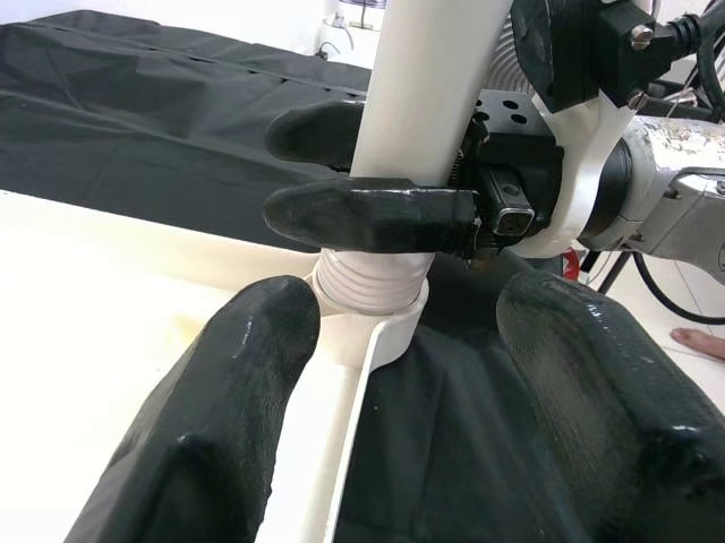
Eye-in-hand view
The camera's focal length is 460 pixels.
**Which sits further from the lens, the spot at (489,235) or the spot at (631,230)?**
the spot at (631,230)

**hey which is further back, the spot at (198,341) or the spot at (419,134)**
the spot at (419,134)

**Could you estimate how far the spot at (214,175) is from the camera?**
36 centimetres

